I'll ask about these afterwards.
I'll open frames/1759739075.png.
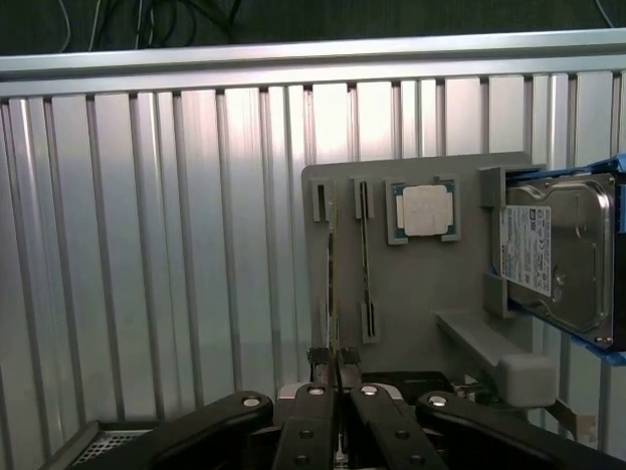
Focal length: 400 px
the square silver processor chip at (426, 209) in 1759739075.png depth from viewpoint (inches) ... 13.4
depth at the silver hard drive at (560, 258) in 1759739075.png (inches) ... 9.9
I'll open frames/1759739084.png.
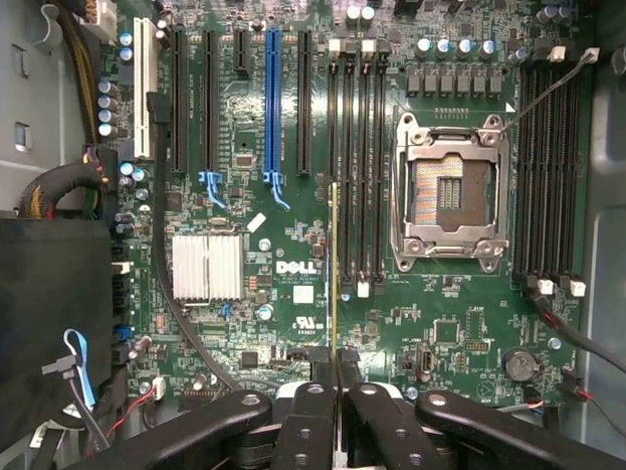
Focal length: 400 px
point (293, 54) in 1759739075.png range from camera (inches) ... 13.9
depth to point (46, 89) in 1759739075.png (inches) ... 14.1
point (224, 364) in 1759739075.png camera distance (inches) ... 14.8
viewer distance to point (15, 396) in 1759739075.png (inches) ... 15.0
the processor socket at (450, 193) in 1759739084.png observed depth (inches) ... 10.2
